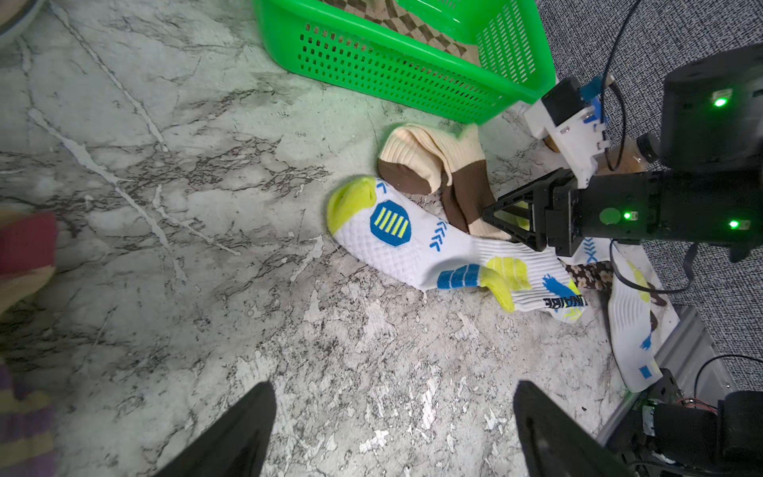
In 3D, how far are the fingertips from the green basket seen at 322,42?
[A] 42 mm
[B] 274 mm
[C] 79 mm
[D] 147 mm
Answer:
[B]
What's the along-axis gap between the gripper tips and the sock seen at 411,245?
[A] 184 mm
[B] 95 mm
[C] 355 mm
[D] 49 mm
Answer:
[A]
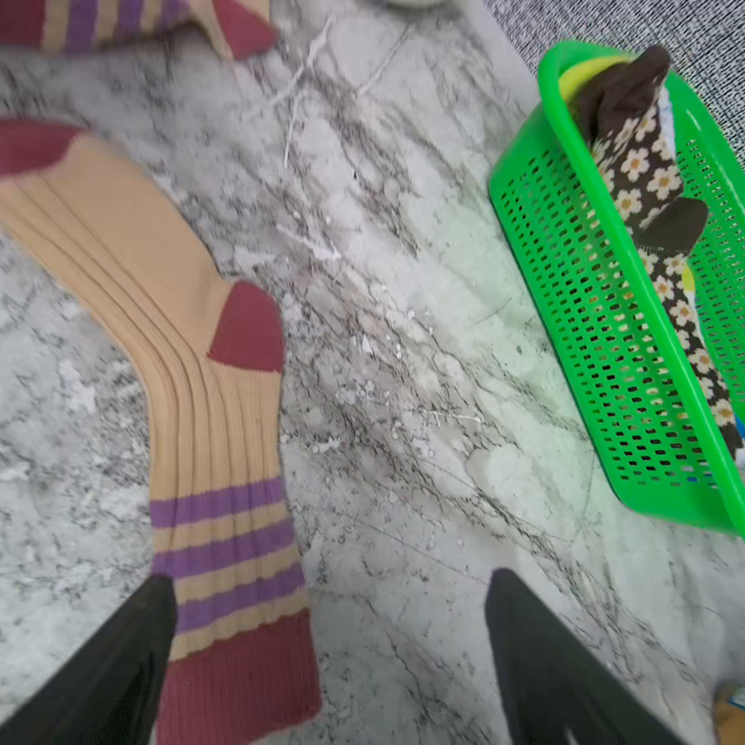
In 3D, how far are the fingertips from the green basket seen at 661,446?
[A] 305 mm
[B] 151 mm
[C] 75 mm
[D] 37 mm
Answer:
[A]
What's the along-axis gap between the gripper tips and the sock seen at 247,35?
[A] 282 mm
[B] 420 mm
Answer:
[A]
